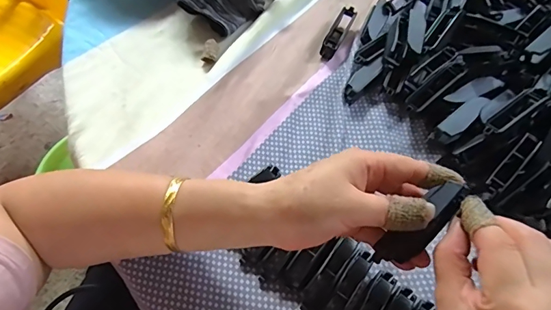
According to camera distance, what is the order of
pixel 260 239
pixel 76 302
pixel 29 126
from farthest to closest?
pixel 29 126 > pixel 76 302 > pixel 260 239

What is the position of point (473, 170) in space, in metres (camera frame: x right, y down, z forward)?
(0.177, 0.014, 0.376)

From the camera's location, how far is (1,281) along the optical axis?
0.815ft

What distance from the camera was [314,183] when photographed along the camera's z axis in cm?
25.7

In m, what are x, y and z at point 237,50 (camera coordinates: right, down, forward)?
(-0.042, -0.114, 0.447)

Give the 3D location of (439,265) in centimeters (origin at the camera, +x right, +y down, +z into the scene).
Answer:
(10.0, 6.8, 25.4)

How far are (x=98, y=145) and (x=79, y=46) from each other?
0.468 feet

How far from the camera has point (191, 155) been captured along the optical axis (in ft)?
1.259

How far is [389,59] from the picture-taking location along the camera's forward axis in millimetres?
435

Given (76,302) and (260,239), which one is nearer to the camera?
(260,239)

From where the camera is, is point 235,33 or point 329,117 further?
point 235,33

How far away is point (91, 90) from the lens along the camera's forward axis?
1.360 ft

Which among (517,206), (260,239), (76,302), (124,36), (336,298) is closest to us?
(260,239)

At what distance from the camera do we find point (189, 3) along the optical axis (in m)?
0.455

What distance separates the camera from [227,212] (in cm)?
26.2

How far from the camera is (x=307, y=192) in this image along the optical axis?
252 millimetres

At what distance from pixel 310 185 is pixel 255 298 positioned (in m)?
0.121

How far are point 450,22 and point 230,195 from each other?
0.326 metres

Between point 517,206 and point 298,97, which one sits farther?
point 298,97

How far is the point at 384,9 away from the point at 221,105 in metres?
0.232

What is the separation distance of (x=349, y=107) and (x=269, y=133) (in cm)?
8.9

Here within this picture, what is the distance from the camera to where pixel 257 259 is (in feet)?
1.080

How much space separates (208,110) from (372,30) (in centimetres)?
21.4
